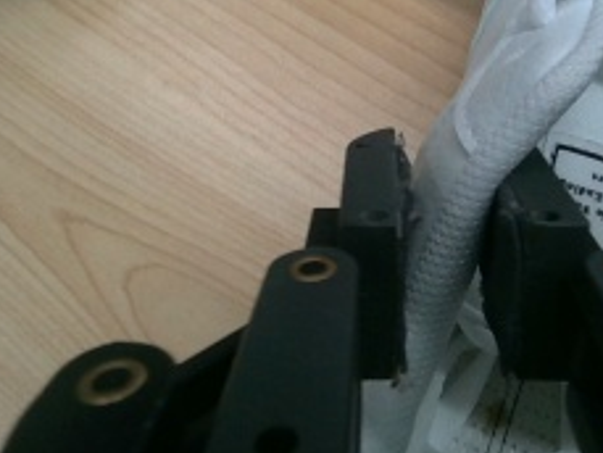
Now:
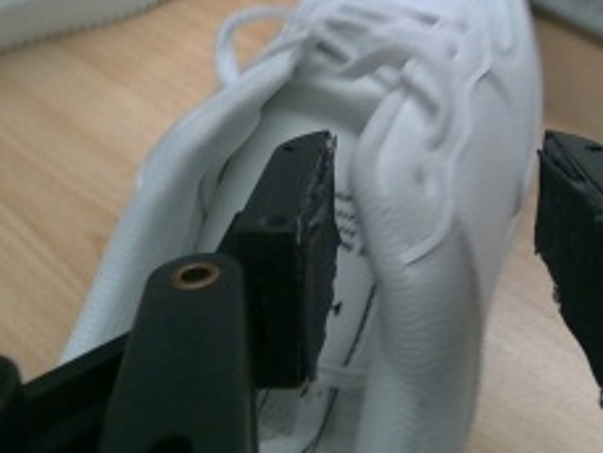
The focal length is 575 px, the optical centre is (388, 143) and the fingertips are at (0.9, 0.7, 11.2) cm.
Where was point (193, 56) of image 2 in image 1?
out of view
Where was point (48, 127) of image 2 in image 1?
[4, 80]
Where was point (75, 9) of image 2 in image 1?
out of view
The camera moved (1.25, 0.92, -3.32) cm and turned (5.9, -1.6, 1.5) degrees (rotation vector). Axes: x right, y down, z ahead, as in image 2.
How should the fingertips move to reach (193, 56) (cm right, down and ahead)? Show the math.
Same point in image 1: out of view, so can't triangulate
Depth ≈ 26.3 cm
Right of the camera = (x − centre x) × depth / focal length = (193 − 388) × 26.3 / 575 = -8.9 cm
Down from the camera = (y − centre y) × depth / focal length = (56 − 143) × 26.3 / 575 = -4.0 cm
From the fingertips = (right, down, depth) − fingertips = (-8.9, -4.0, 26.3) − (0.9, 0.7, 11.2) = (-9.8, -4.7, 15.1) cm
If I closed now, would that point be between the fingertips? no
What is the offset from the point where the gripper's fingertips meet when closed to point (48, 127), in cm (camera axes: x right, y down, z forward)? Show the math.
Same point in image 1: (4, 80)
Lens distortion: small
Without the rotation = (4, 80) rotated by (-5.9, 1.6, -1.5) degrees = (28, 150)
Parallax in y = 150 − 127 = 23 px
Pixels from centre = 150 − 143 = 7 px
Depth = (focal length × move down − pixels from centre × move ahead) / parallax = (575 × 0.92 − 7 × (-3.32)) / 23 = (529 − (-23.24)) / 23 = 552.24 / 23 = 24.0 cm
Right of the camera = (x − centre x) × depth / focal length = (48 − 388) × 24.0 / 575 = -14.2 cm
Down from the camera = (y − centre y) × depth / focal length = (127 − 143) × 24.0 / 575 = -0.7 cm
From the fingertips = (right, down, depth) − fingertips = (-14.2, -0.7, 24.0) − (0.9, 0.7, 11.2) = (-15.1, -1.4, 12.8) cm
If I closed now, would that point be between the fingertips? no
